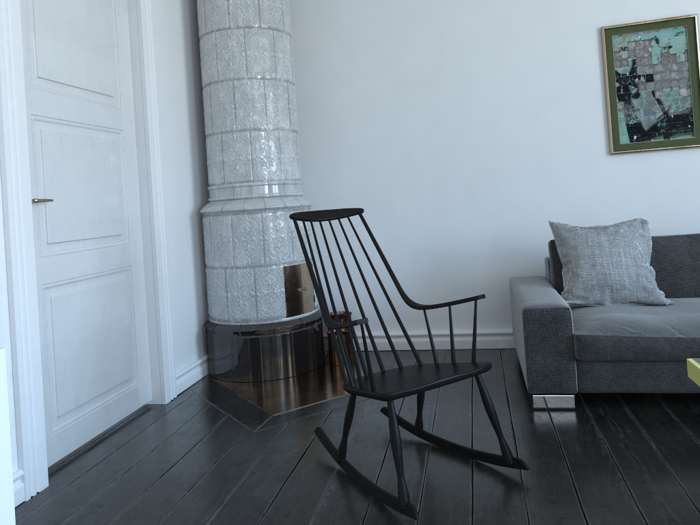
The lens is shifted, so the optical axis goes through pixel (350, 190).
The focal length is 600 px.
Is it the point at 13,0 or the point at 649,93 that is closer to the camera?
the point at 13,0

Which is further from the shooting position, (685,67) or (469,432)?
(685,67)

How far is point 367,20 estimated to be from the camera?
163 inches

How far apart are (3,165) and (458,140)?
106 inches

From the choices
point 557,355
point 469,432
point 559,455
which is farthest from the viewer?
point 557,355

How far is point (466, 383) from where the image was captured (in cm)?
328

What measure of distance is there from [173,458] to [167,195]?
1.49m

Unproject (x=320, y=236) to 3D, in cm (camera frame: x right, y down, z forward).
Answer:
(-20, 32, 421)

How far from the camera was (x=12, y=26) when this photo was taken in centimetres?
235

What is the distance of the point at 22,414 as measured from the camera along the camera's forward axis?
226 cm

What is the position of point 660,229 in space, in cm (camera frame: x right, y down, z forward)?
(194, 24, 377)

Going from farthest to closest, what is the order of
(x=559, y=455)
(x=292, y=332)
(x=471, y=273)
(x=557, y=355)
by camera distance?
(x=471, y=273), (x=292, y=332), (x=557, y=355), (x=559, y=455)

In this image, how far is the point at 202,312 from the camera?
383 centimetres

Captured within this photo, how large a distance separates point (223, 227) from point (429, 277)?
4.63ft

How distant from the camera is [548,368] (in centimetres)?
279

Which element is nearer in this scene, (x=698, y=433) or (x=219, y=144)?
(x=698, y=433)

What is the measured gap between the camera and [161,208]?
337 centimetres

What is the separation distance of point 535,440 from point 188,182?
96.3 inches

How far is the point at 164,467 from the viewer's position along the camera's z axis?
2.46 meters

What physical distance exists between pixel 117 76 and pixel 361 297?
2107mm

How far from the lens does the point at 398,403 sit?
9.96ft

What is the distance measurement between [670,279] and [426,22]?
86.0 inches

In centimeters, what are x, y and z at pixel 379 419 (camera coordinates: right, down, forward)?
(14, 108, 284)
